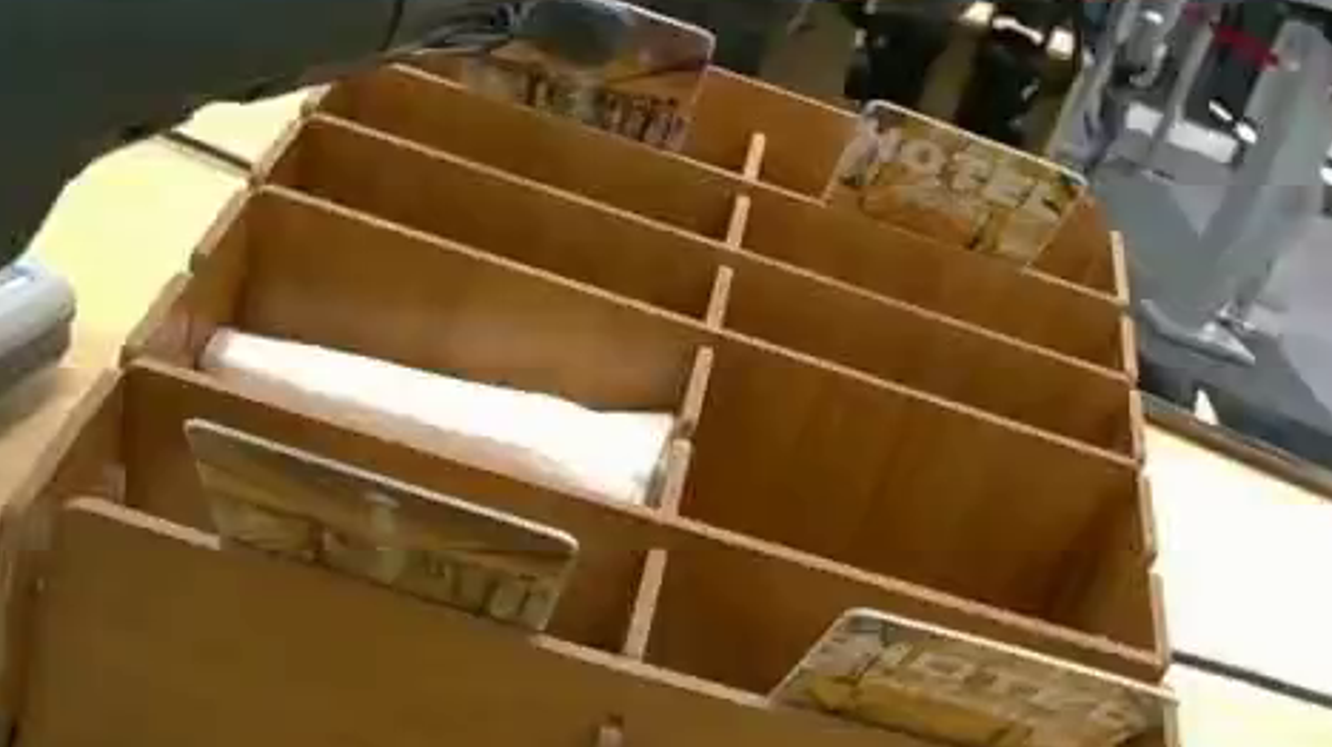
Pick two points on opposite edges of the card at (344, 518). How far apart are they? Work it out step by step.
Physical span ≈ 5.4 cm
Opposite edges: (200, 476), (564, 584)
Span in pixels = sqrt((564 - 200)^2 + (584 - 476)^2) = 380 px
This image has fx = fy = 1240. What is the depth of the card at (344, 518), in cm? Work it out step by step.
Distance = focal length * physical span / span in pixels = 1240 * 5.4 / 380 = 17.6 cm
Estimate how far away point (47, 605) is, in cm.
19.8
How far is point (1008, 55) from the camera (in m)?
2.125
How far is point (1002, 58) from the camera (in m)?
2.130
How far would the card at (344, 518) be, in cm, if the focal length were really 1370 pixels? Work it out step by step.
Distance = focal length * physical span / span in pixels = 1370 * 5.4 / 380 = 19.5 cm
